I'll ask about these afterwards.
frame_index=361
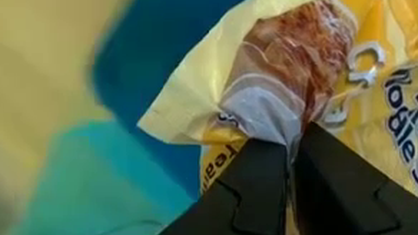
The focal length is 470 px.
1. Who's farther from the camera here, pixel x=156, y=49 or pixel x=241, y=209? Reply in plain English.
Pixel x=156, y=49 is further away.
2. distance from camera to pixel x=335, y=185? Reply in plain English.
Somewhere near 7.6cm.
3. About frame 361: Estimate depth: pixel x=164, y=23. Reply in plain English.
That's 25.4cm.
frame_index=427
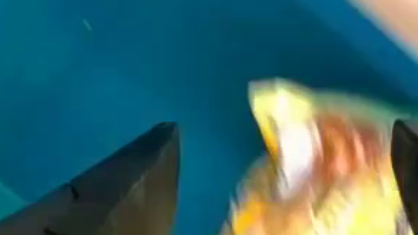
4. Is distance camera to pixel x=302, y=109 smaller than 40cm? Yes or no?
Yes.
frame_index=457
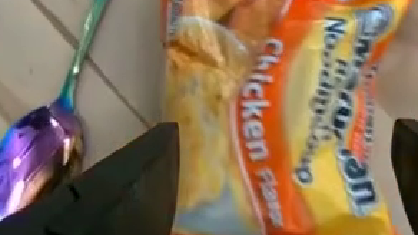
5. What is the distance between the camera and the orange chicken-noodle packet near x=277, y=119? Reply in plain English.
16.7cm or so.
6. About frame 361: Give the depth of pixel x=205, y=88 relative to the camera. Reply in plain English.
Estimated at 9.8cm.
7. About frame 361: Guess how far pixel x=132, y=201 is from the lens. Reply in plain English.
Around 29.5cm.
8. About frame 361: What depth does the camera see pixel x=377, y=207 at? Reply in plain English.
Estimated at 6.8cm.
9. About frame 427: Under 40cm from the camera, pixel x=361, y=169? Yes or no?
Yes.
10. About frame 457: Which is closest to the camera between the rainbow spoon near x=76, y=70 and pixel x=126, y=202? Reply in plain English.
Pixel x=126, y=202 is nearer.
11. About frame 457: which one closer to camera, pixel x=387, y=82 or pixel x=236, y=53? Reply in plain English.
Should be pixel x=236, y=53.
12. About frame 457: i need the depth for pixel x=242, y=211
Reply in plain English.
That's 17.0cm.
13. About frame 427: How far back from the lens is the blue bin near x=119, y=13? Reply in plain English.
Its depth is about 21.8cm.
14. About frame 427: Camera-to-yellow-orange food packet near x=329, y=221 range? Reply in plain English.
The camera is 16.5cm from the yellow-orange food packet near x=329, y=221.
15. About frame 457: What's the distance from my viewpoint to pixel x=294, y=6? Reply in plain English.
The depth is 17.8cm.
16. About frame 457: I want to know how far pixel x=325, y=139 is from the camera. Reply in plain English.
17.0cm or so.
